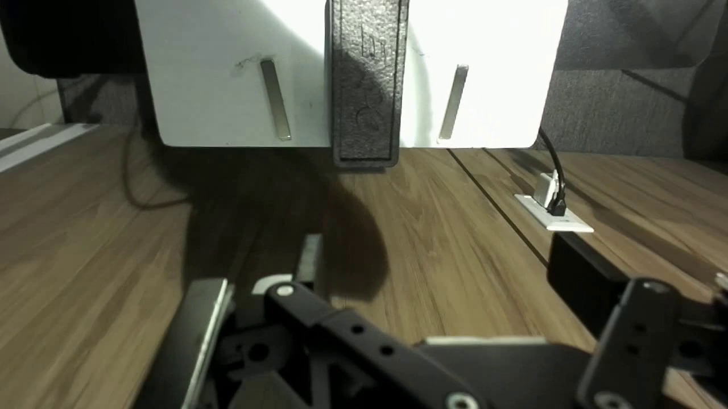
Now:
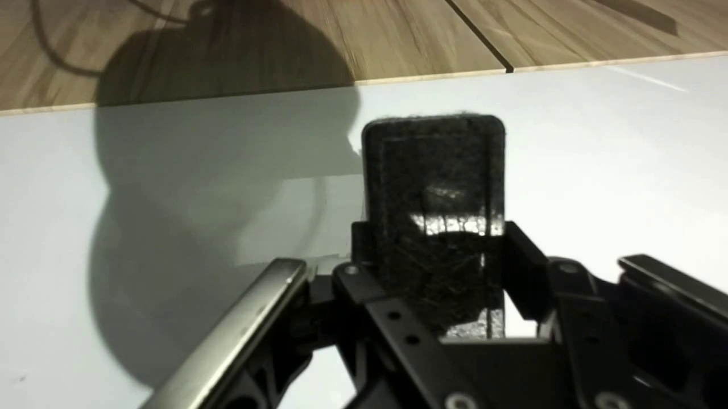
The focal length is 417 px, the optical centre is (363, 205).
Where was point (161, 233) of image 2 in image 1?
out of view
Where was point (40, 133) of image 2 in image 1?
out of view
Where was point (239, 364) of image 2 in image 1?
on the gripper
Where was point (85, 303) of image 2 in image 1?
out of view
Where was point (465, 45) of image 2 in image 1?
hidden
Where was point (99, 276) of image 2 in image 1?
out of view
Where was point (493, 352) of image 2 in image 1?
on the gripper
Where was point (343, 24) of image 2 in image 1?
[440, 311]
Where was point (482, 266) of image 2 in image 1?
moved
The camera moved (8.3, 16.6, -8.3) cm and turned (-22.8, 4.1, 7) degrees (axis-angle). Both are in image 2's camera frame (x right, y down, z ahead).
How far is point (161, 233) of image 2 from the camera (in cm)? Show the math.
Match in image 1: out of view, so can't triangulate
Depth by eye ~ 32.0 cm
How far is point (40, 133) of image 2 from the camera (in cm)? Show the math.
Match in image 1: out of view, so can't triangulate
Depth by eye ~ 40.9 cm
